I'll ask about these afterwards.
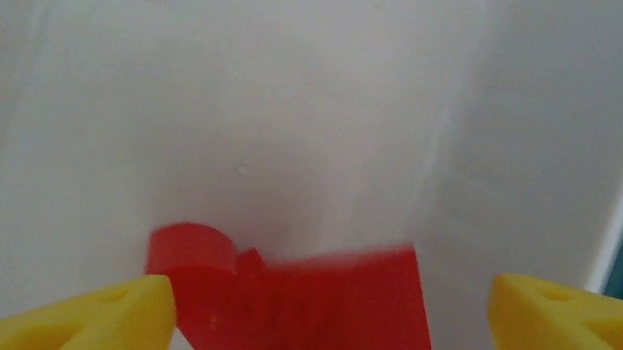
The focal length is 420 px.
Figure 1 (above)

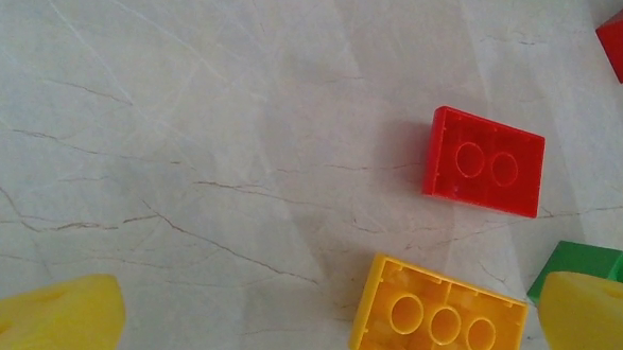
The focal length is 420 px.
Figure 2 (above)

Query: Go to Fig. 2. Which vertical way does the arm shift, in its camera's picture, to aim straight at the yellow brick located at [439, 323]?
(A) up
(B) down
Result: (B)
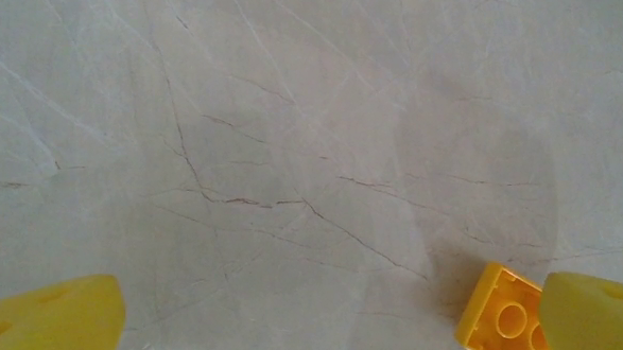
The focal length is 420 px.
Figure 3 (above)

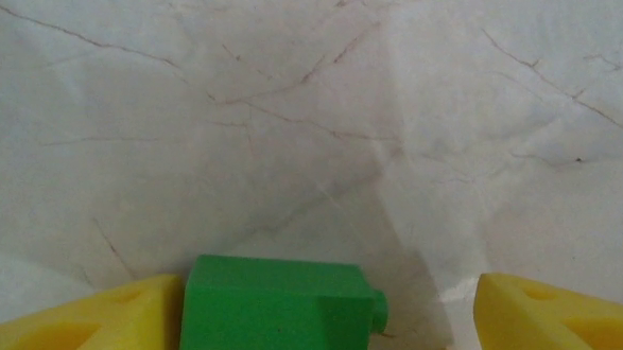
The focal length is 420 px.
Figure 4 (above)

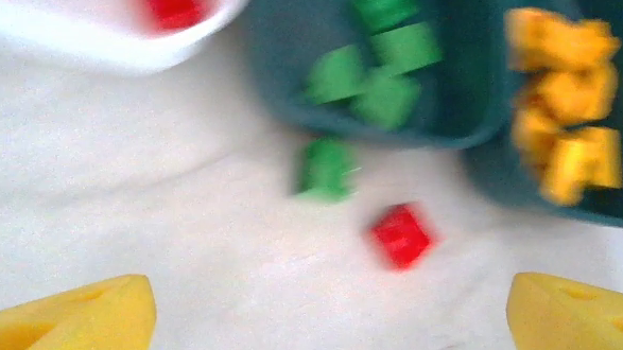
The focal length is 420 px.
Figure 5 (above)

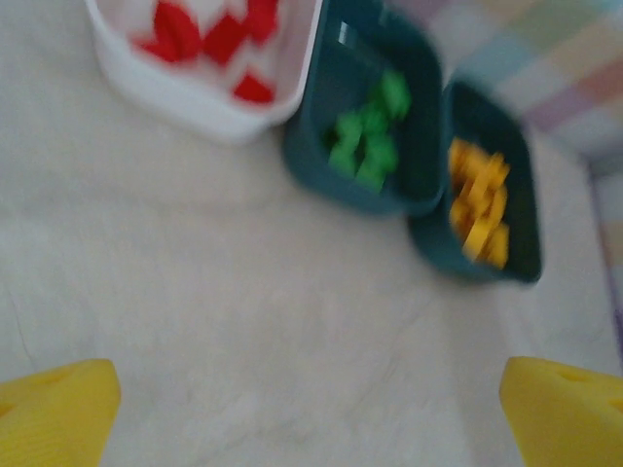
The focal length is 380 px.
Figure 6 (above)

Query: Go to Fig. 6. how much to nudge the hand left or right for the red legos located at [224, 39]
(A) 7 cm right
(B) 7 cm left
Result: (B)
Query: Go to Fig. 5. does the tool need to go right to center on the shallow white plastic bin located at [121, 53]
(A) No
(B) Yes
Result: (A)
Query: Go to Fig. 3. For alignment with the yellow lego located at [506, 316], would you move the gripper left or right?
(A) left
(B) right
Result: (B)
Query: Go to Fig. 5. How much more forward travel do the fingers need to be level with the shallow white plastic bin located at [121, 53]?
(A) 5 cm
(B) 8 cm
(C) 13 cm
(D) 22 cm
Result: (C)
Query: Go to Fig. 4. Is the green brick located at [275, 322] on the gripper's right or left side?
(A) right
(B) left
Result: (B)
